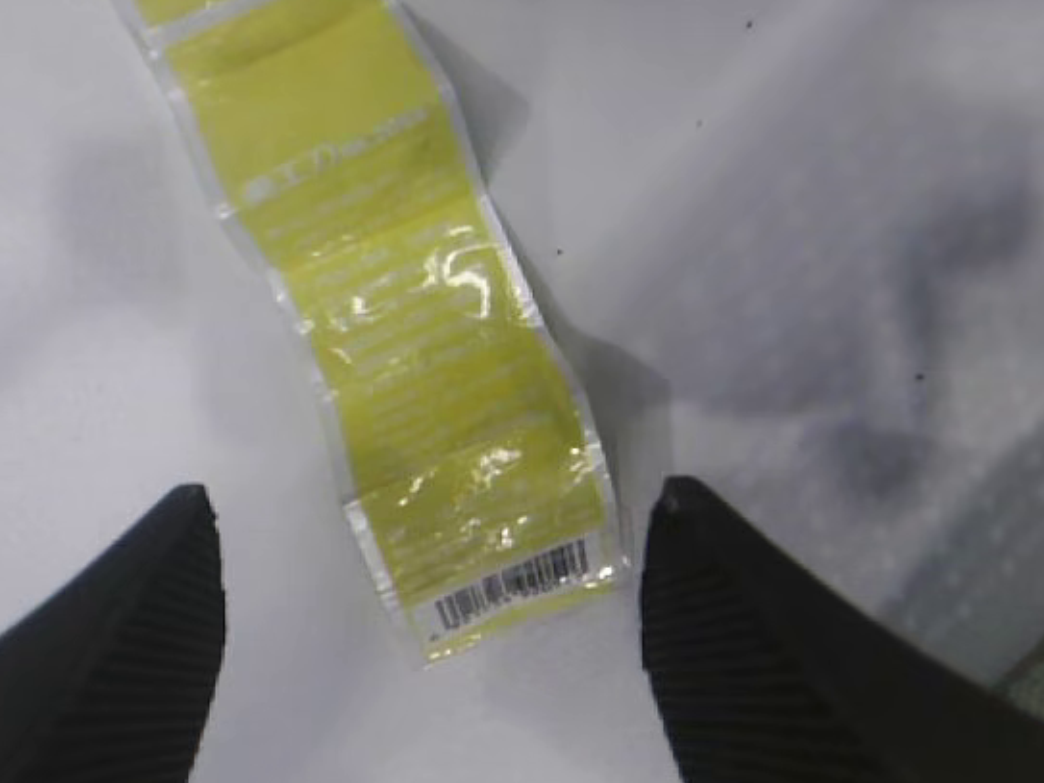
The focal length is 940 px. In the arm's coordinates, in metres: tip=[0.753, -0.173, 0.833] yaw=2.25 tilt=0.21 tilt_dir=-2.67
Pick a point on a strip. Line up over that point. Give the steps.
Strip: pixel (398, 312)
Going straight down, the gripper lands at: (416, 436)
Offset right in the picture ≈ -0.003 m
Offset up in the picture ≈ 0.018 m
Picture right, in the arm's axes = (cos(yaw), sin(yaw)) = (cos(2.25), sin(2.25)) = (-0.628, 0.778)
Picture up, in the arm's axes = (-sin(yaw), cos(yaw)) = (-0.778, -0.628)
Move = offset right × picture right + offset up × picture up = -0.003 × (-0.628, 0.778) + 0.018 × (-0.778, -0.628) = (-0.012, -0.014) m
Target = tip + move = (0.753, -0.173) + (-0.012, -0.014) = (0.741, -0.187) m
Length of the move = √((-0.012)² + (-0.014)²) = 0.018 m
Already lined up (within 0.02 m)? 0.018 < 0.02, so yes
